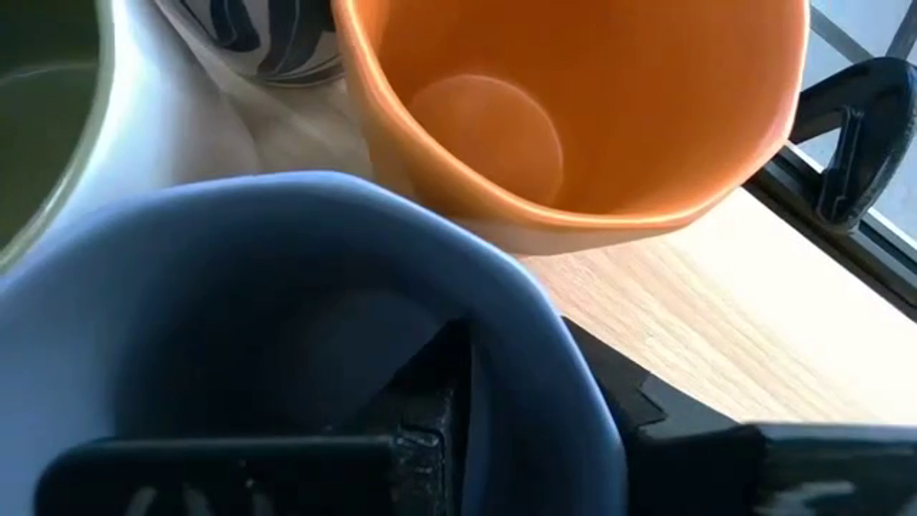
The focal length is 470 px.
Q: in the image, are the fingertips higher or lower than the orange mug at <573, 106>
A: lower
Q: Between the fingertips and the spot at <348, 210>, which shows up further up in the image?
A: the spot at <348, 210>
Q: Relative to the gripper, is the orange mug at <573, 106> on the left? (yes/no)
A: no
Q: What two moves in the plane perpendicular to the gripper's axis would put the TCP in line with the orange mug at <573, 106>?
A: right 3 centimeters; up 5 centimeters
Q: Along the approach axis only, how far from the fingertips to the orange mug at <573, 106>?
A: 7 centimeters
